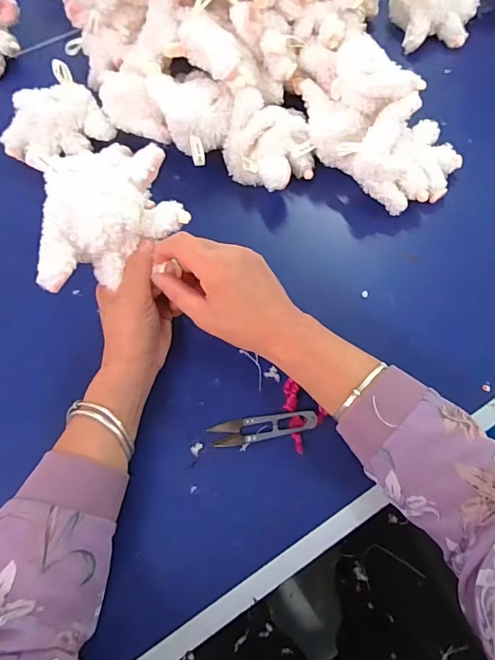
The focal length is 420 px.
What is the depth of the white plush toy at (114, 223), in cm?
36.5
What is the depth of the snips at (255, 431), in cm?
40.7
